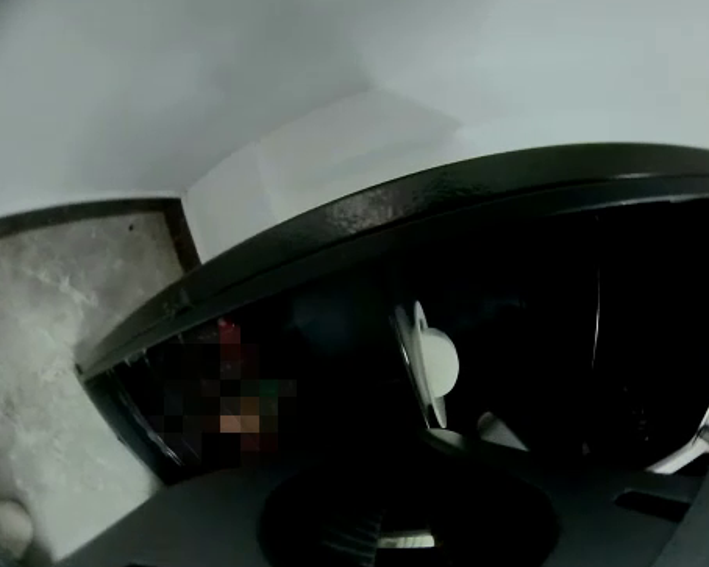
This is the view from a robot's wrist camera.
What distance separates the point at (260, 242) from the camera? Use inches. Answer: 4.9 inches
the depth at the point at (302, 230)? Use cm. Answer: 11.6 centimeters
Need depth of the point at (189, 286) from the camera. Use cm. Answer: 14.5 centimeters
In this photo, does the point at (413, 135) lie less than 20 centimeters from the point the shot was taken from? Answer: No
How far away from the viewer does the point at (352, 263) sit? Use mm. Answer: 121 millimeters
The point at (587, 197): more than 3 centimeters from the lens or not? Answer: Yes
